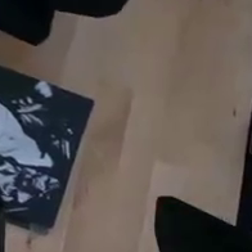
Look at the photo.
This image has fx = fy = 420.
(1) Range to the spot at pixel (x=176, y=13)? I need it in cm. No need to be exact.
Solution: 55 centimetres or so.
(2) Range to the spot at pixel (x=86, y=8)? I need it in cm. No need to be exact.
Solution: 29 centimetres or so.
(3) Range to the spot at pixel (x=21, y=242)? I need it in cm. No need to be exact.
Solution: 42 centimetres or so.
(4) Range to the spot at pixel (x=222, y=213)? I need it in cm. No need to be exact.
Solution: 53 centimetres or so.
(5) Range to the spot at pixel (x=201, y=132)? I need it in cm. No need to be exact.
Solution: 53 centimetres or so.
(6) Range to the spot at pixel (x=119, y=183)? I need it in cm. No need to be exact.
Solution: 48 centimetres or so.
